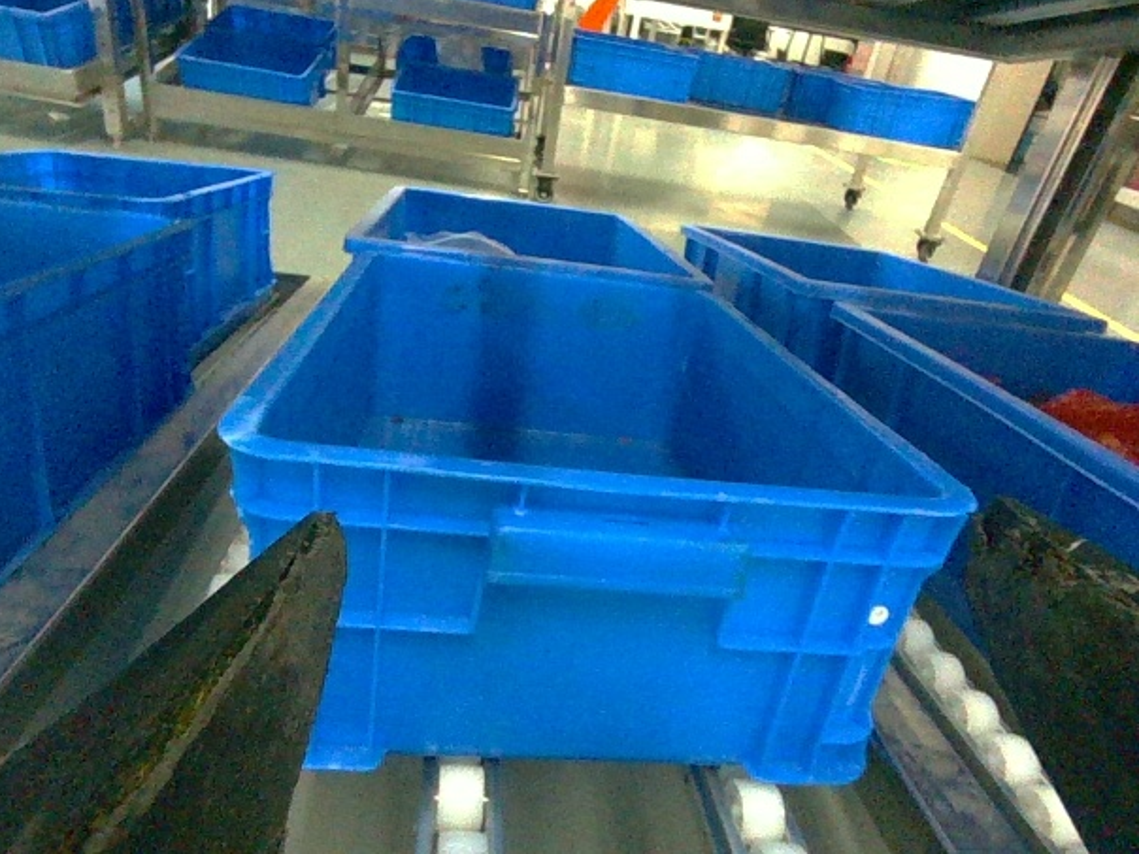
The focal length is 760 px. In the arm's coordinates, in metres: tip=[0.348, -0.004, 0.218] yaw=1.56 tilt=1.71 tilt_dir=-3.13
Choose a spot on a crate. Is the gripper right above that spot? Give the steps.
Crate: at (574, 496)
Going straight down, the gripper lands: below the picture
Error right in the picture ≈ 0.012 m
Error up in the picture ≈ 0.171 m
Picture right, in the arm's axes = (cos(yaw), sin(yaw)) = (cos(1.56), sin(1.56)) = (0.011, 1.000)
Picture up, in the arm's axes = (-sin(yaw), cos(yaw)) = (-1.000, 0.011)
Move = error right × picture right + error up × picture up = 0.012 × (0.011, 1.000) + 0.171 × (-1.000, 0.011) = (-0.171, 0.014) m
Goal = tip + move = (0.348, -0.004) + (-0.171, 0.014) = (0.177, 0.010) m
Distance to move = √((-0.171)² + 0.014²) = 0.172 m
Lined up (within 0.02 m)? 0.172 ≥ 0.02, so no
